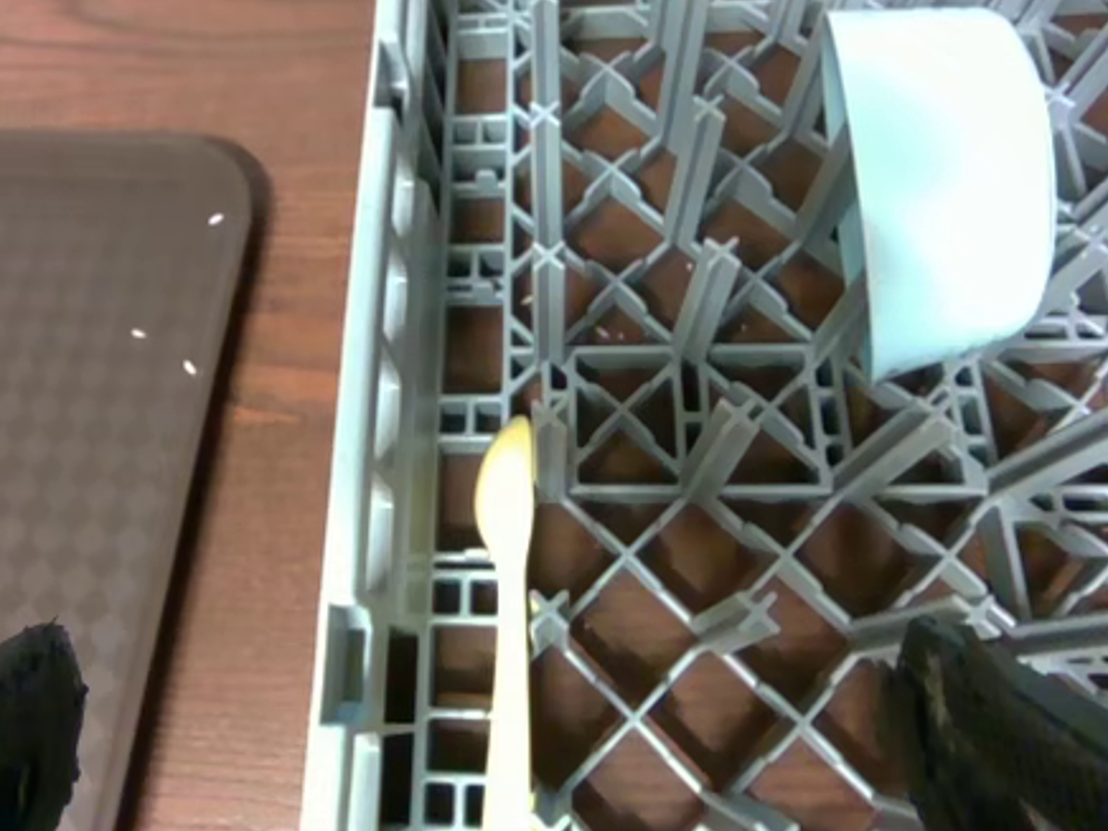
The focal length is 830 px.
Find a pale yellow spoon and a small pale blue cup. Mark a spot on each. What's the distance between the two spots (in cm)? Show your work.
Pale yellow spoon: pixel (504, 573), depth ~ 28.0 cm
Small pale blue cup: pixel (936, 181), depth ~ 21.5 cm
Offset across the image ~ 16.1 cm
Depth offset = 28.0 - 21.5 = 6.5 cm
Straight-line distance = sqrt(offset across the image**2 + depth offset**2) = sqrt(16.1**2 + 6.5**2) = 17.4 cm
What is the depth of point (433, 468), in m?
0.301
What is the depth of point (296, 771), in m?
0.291
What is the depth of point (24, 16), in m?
0.443
